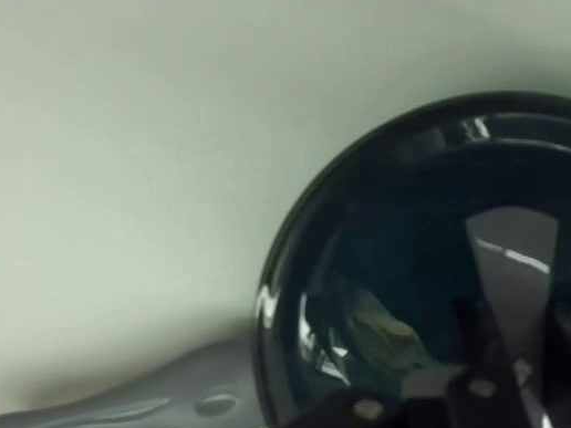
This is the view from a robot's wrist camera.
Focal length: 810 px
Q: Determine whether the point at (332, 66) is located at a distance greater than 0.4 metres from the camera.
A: No
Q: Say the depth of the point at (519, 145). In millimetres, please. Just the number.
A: 194
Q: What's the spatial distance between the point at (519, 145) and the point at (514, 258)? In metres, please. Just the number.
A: 0.03
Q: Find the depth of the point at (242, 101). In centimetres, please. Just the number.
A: 22
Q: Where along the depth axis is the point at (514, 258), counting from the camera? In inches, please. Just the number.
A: 7
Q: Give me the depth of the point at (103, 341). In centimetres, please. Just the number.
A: 24
